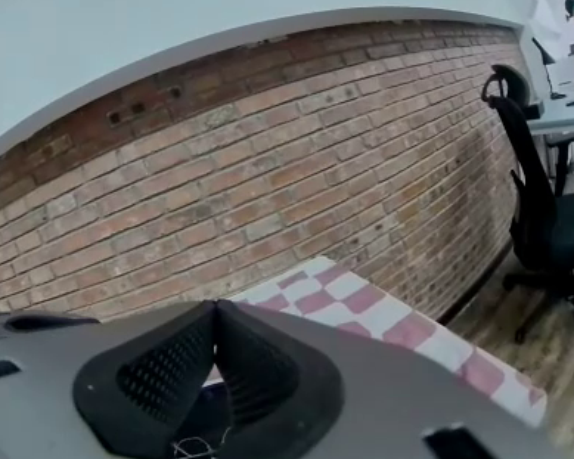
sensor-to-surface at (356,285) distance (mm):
538
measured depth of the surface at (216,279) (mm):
641
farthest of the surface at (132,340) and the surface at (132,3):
surface at (132,3)
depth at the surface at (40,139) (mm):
366
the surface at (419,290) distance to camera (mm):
965
